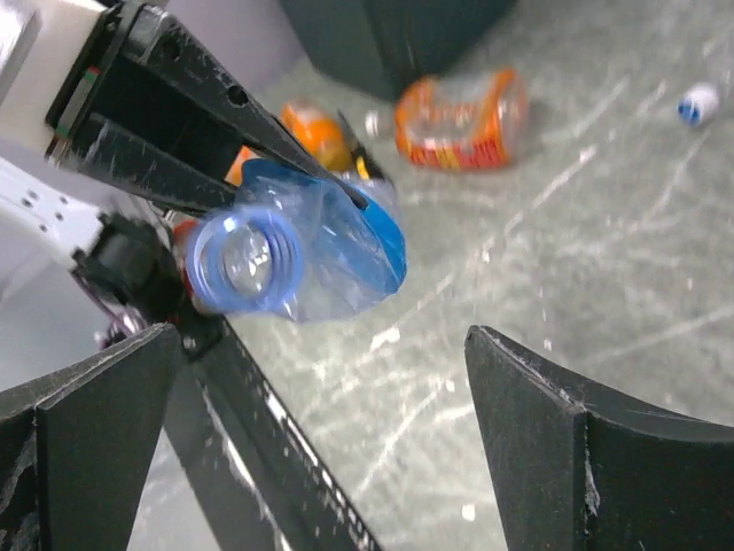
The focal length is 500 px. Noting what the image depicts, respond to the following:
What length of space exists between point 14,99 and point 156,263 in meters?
0.40

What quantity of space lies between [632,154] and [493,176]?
14.1 cm

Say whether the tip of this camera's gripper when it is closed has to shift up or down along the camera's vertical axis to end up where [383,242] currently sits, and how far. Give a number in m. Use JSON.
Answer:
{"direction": "up", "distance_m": 0.033}

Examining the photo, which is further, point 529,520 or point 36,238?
point 36,238

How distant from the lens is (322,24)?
25.58 inches

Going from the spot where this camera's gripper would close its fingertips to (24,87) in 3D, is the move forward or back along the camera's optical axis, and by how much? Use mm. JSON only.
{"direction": "forward", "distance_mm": 22}

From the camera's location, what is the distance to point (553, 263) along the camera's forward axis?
49.5cm

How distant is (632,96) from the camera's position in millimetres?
572

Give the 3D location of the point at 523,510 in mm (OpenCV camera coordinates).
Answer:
(33, 50, 107)

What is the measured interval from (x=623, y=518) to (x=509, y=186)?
521 millimetres

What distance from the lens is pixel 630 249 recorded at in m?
0.48

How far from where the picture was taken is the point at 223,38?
2.471ft

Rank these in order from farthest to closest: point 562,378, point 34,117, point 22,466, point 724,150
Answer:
point 724,150 → point 34,117 → point 562,378 → point 22,466

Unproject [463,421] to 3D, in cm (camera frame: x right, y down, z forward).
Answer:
(8.4, 12.8, 44.0)

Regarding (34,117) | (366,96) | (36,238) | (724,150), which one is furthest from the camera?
(366,96)

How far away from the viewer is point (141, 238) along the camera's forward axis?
0.52 m

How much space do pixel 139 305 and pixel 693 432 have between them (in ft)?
1.92

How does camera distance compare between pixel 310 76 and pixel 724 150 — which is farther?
pixel 310 76

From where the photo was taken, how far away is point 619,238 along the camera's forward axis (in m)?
0.49

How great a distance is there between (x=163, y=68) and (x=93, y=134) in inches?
1.42

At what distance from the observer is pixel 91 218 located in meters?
0.50

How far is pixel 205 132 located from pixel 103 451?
0.17 m

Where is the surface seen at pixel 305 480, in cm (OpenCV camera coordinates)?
(-5.7, 18.8, 45.4)

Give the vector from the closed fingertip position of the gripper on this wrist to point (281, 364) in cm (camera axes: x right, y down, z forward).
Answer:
(-7.9, 7.7, 38.1)

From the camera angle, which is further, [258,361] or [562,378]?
[258,361]

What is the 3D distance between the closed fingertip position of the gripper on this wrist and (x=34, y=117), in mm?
138

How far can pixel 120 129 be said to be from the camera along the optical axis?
18.5cm
